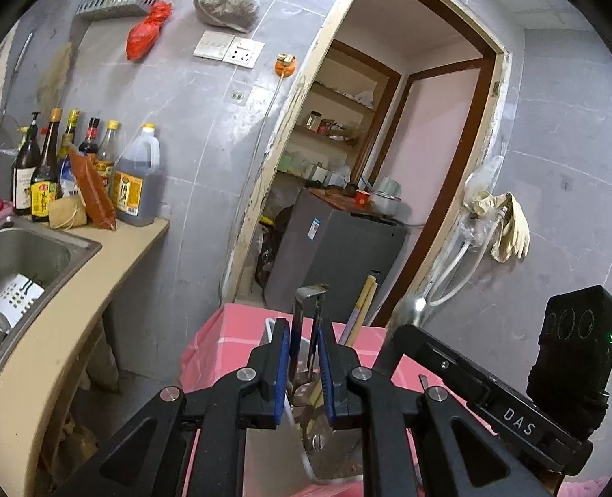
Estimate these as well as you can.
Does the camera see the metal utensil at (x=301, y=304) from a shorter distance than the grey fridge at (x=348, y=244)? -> yes
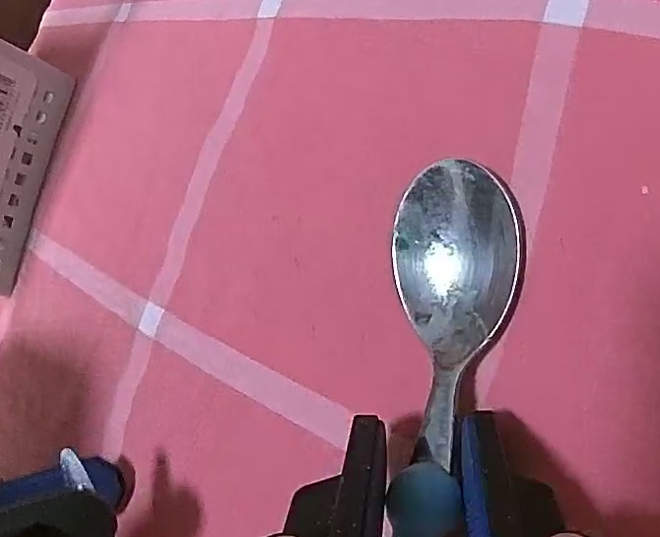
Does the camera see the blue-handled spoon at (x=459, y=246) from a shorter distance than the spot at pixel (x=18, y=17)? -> yes
